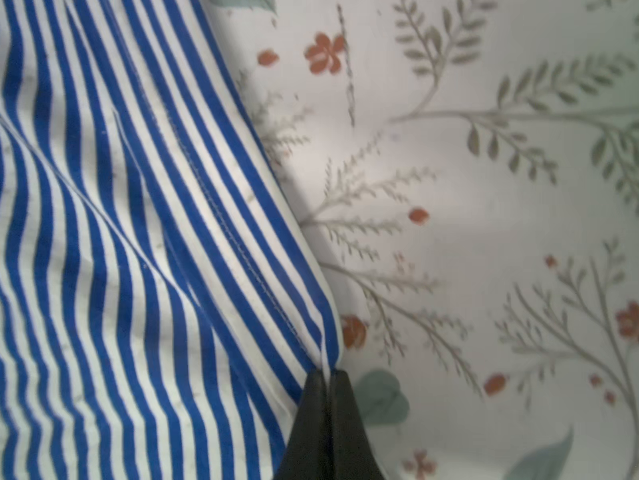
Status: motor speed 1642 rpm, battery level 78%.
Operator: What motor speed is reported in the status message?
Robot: 1642 rpm.
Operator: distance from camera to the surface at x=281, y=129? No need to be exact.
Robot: Approximately 0.10 m
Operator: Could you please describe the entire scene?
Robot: A blue and white striped cloth with visible folds and seams occupies the left side of the view. Beside it is a pale surface decorated with leafy branches and small reddish-orange flowers. The dark tips of a gripper meet at the edge of the cloth at the bottom of the view.
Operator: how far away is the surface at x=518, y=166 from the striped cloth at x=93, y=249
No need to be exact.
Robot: Approximately 0.16 m
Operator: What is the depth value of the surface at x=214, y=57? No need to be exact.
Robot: Approximately 0.10 m
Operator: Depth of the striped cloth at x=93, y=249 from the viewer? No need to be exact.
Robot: Approximately 0.11 m
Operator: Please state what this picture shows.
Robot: The picture shows a dark gripper at the edge of a blue and white striped cloth, which lies over a pale surface with a floral and leaf pattern.
